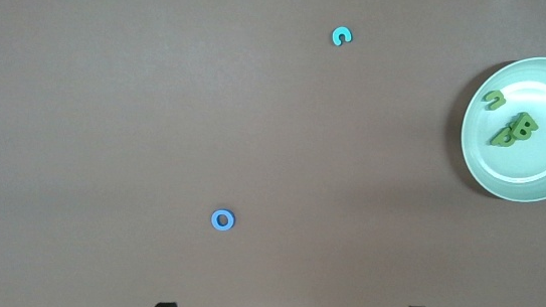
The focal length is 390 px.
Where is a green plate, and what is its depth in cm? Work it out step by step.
Location: (543, 160)
Edge pixels: (533, 57), (533, 200)
Size in pixels = 200 − 57 = 143 px
Physical size ≈ 19.8 cm
Depth = focal length × physical size / size in pixels = 390 × 19.8 / 143 = 54.0 cm
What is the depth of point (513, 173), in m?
0.56
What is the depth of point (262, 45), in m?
0.53
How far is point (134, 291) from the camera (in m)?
0.61
